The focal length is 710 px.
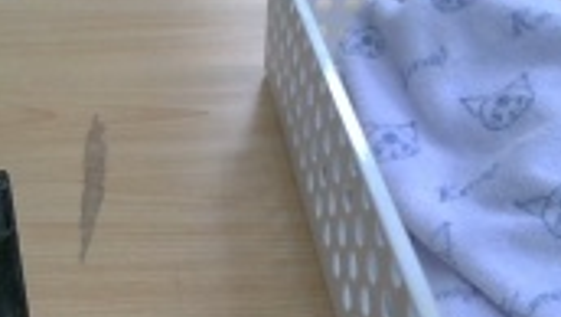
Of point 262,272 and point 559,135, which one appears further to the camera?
point 262,272

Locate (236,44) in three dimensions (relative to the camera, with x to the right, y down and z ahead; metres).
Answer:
(-0.024, -0.064, 0.403)

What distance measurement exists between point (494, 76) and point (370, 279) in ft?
0.367

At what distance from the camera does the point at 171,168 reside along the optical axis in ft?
1.028

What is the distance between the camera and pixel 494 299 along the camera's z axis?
215mm

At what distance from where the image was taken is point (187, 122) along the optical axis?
0.340m

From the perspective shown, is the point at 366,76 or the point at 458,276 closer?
the point at 458,276

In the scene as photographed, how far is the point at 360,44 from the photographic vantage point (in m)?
0.309

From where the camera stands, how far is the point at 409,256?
0.170 meters

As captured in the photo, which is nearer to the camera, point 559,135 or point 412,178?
point 559,135

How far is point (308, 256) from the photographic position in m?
0.280

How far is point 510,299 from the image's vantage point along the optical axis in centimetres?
21.1

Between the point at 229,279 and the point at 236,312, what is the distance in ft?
0.051

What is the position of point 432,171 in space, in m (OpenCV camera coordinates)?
(0.057, 0.005, 0.265)

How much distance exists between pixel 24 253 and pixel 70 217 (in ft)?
0.084

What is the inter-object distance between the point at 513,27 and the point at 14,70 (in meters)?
0.240

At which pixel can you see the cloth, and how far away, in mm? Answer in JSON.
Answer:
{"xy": [539, 200], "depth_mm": 226}

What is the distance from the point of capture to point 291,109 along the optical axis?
0.307 meters
